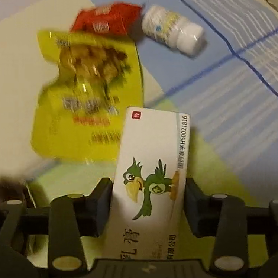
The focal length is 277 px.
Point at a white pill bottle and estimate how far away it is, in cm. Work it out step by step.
Location: (174, 32)
Endpoints: (164, 44), (179, 14)
Span in the image = √((179 - 164)² + (44 - 14)²) = 34 px
Actual span ≈ 2.7 cm
Distance from the camera = focal length × actual span / span in the image = 277 × 2.7 / 34 = 22.0 cm
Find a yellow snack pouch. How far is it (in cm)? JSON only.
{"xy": [88, 89], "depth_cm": 18.5}
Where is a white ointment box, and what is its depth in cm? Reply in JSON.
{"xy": [154, 175], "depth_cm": 13.5}
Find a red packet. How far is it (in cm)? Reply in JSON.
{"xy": [106, 19], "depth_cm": 20.9}
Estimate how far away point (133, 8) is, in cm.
21.9
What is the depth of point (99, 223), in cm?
10.2
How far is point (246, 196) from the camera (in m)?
0.170
